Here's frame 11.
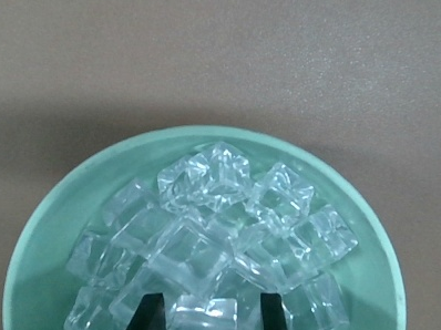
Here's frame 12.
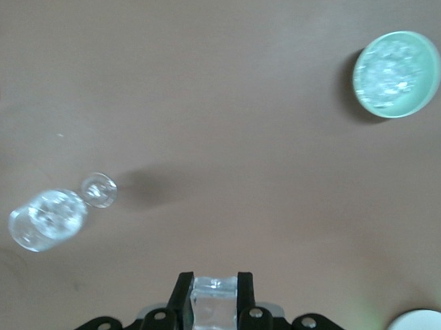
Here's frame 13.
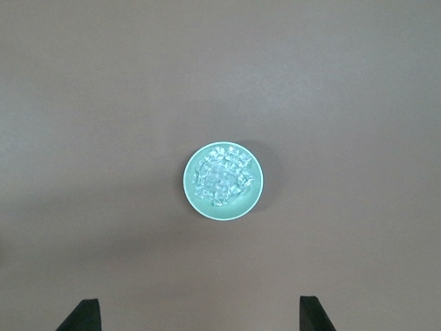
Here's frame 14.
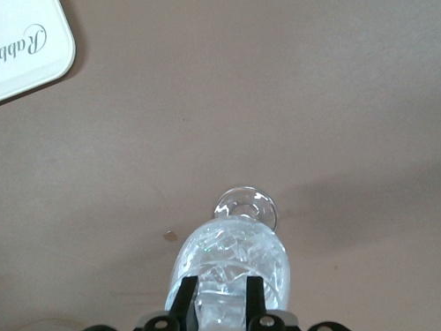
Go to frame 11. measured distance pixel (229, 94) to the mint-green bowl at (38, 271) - 101 millimeters
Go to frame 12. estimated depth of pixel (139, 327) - 114 millimeters
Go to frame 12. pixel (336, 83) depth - 544 millimeters
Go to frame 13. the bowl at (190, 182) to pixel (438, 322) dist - 559 millimeters
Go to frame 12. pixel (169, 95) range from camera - 566 millimeters
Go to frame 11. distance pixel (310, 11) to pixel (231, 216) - 92 millimeters
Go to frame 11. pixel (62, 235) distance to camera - 160 millimeters
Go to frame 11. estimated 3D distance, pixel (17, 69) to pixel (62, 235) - 77 millimeters
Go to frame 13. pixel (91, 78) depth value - 607 millimeters
